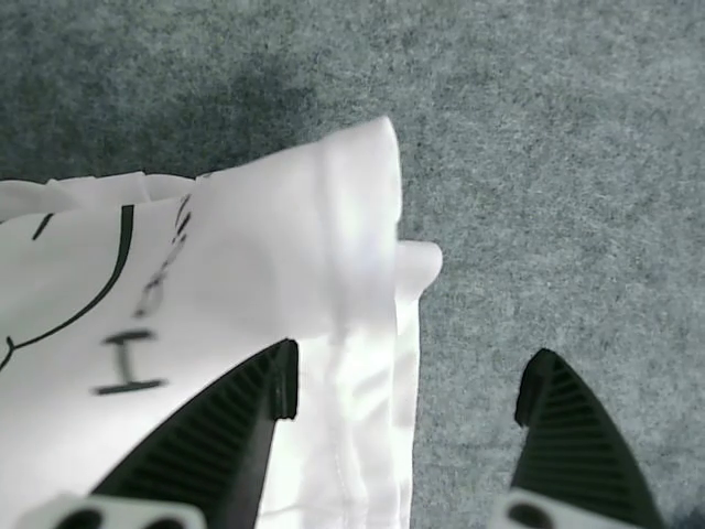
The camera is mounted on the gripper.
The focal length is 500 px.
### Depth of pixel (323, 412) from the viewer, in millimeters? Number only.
192

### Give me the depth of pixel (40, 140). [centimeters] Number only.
18.3

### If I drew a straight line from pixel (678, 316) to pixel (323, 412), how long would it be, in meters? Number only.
0.151

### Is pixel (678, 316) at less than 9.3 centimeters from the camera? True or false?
false

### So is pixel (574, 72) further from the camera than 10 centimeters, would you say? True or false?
true

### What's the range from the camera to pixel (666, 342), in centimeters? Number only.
20.8

